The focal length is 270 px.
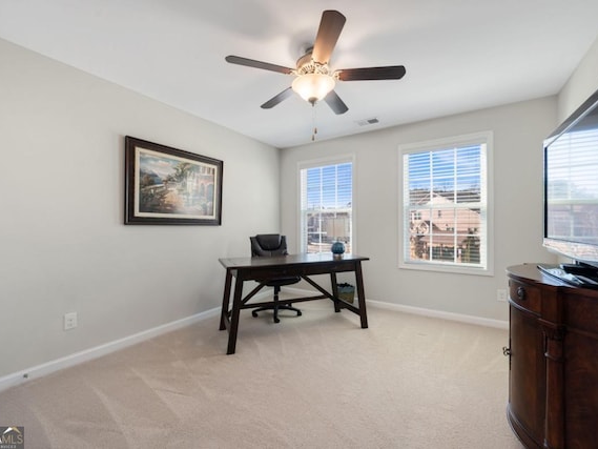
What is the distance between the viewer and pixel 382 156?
3.72 m

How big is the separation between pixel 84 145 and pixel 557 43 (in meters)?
3.70

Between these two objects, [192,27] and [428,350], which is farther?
[428,350]

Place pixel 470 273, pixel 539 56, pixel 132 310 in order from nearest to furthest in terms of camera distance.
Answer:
1. pixel 539 56
2. pixel 132 310
3. pixel 470 273

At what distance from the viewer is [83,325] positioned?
89.1 inches

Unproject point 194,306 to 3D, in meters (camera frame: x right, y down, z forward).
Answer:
(-1.24, 0.98, 3.20)

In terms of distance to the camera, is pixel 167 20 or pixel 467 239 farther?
pixel 467 239

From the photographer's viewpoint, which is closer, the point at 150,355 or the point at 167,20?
the point at 167,20

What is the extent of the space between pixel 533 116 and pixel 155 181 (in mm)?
3956

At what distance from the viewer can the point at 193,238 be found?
10.5 feet

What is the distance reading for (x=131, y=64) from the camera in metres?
2.16

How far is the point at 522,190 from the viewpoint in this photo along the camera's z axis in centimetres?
290

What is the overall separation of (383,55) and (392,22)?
1.13 ft

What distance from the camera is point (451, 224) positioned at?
3.34m

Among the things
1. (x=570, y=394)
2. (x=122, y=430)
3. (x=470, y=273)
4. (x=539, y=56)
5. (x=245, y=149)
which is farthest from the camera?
(x=245, y=149)

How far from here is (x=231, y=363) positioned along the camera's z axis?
2.25 metres

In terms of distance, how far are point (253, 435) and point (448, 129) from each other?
3.55 meters

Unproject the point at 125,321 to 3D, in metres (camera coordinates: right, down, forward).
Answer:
(-1.65, 0.92, 2.55)

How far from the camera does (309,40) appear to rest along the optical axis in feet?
6.17

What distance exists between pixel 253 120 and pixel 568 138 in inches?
113

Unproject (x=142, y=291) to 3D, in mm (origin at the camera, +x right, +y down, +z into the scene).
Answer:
(-1574, 675, 2688)

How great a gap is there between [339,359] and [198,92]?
279cm

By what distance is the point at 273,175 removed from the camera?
4496mm
